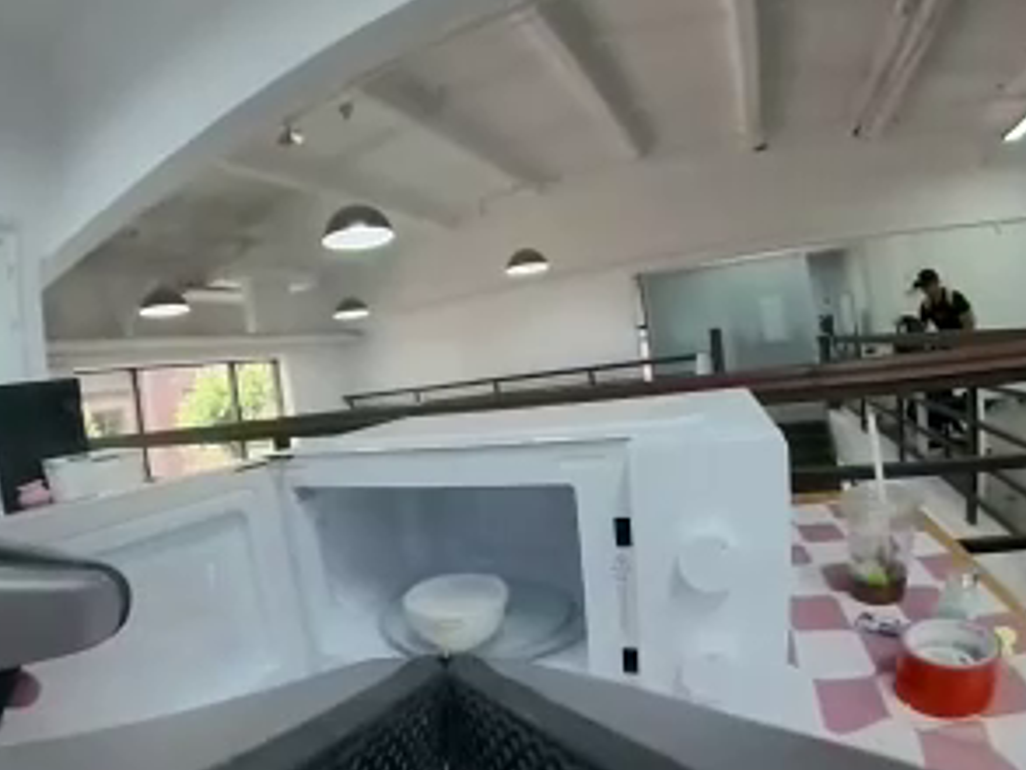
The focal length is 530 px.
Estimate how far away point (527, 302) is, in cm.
543.7
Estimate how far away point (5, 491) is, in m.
1.35
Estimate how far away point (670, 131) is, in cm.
472.8
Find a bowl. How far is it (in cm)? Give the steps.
Position in the image: (453, 610)
Edges: (407, 614), (502, 614)
Size in the image = 502 − 407 = 95 px
Physical size ≈ 8.7 cm
Depth = focal length × physical size / size in the image = 530 × 8.7 / 95 = 48.5 cm
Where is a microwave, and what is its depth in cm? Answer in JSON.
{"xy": [677, 512], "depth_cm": 30.4}
